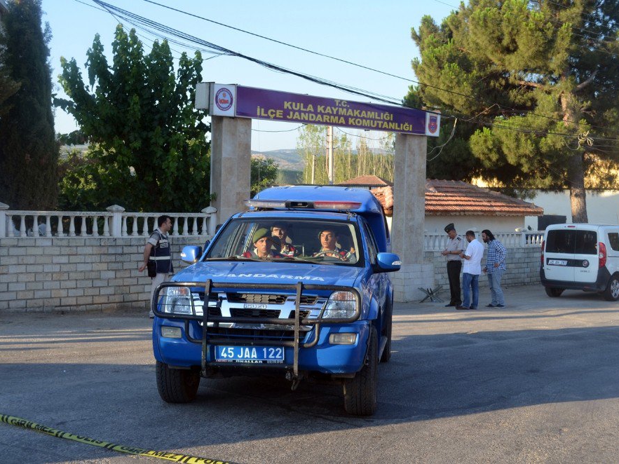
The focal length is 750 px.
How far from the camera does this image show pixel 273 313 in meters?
6.03

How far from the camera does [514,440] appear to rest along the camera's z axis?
235 inches

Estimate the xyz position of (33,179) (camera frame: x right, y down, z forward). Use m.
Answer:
(-7.07, -1.34, 19.29)

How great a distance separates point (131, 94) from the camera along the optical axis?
16286mm

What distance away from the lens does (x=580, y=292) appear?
826 inches

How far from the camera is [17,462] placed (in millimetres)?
4979

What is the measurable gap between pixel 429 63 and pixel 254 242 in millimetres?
25619

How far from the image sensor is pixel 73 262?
44.6 feet

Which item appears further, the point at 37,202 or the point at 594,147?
the point at 594,147

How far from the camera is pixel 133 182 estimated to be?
16739 millimetres

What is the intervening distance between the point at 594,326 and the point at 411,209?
6020mm

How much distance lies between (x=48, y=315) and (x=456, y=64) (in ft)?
72.1

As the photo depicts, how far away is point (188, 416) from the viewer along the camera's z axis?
20.7 feet

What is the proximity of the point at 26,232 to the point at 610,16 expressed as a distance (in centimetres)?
2646

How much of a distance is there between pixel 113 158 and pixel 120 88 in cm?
153

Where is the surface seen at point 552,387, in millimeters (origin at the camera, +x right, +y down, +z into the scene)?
(2595, 1657, 8057)

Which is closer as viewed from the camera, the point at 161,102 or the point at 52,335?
the point at 52,335

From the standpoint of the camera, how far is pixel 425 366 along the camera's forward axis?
29.7 ft

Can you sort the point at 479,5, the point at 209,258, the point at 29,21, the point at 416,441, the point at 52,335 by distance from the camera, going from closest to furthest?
the point at 416,441 < the point at 209,258 < the point at 52,335 < the point at 29,21 < the point at 479,5

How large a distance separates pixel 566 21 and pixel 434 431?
88.6 ft

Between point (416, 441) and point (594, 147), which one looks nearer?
point (416, 441)

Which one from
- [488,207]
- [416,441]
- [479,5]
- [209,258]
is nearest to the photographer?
[416,441]

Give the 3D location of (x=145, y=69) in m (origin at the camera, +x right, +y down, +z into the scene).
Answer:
(-3.54, -3.50, 16.24)
